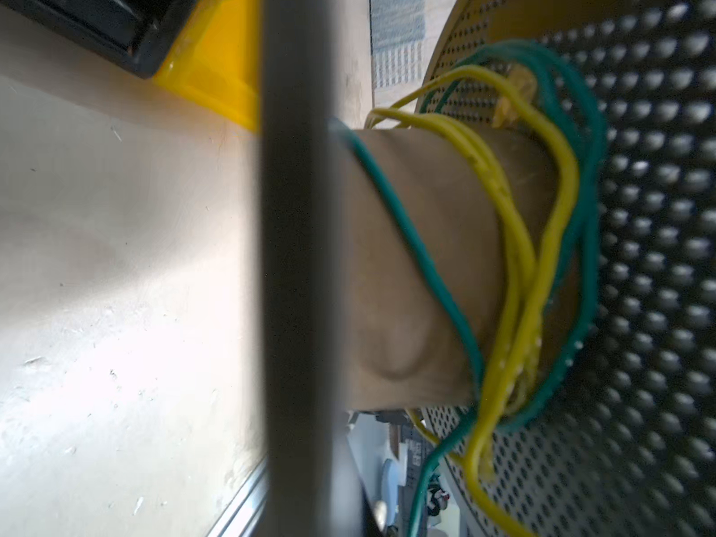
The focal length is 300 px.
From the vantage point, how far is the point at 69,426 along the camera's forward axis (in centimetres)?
15.3

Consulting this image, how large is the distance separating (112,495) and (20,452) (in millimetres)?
68

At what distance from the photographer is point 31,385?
0.136 metres

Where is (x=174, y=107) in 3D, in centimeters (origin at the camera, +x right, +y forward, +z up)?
(-13.4, 20.1, 11.0)

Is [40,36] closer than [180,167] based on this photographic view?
Yes

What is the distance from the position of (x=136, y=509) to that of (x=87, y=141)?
22.9 cm

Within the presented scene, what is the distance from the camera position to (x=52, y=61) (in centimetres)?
13.4

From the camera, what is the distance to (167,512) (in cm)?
21.8

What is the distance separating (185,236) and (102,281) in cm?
6.5

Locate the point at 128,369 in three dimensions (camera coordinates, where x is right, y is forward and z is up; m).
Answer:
(-0.152, 0.183, -0.063)

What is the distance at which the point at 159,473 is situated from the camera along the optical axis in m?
0.210

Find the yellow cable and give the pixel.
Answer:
(508, 218)

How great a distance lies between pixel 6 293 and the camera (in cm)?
12.4

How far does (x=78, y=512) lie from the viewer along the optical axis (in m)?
0.161

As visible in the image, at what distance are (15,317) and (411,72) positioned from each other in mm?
722

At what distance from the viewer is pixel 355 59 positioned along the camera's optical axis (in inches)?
20.84

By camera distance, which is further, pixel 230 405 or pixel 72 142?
pixel 230 405

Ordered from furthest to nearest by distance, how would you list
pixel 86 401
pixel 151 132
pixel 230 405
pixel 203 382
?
pixel 230 405 > pixel 203 382 > pixel 151 132 > pixel 86 401
